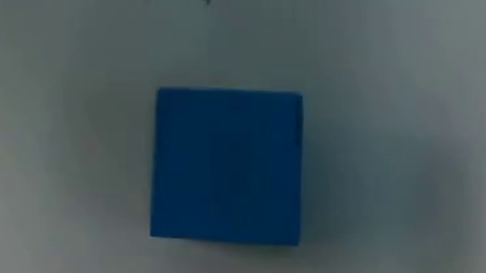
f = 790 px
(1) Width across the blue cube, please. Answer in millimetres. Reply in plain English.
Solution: Best guess: 49 millimetres.
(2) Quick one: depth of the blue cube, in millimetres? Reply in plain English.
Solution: 259 millimetres from the camera.
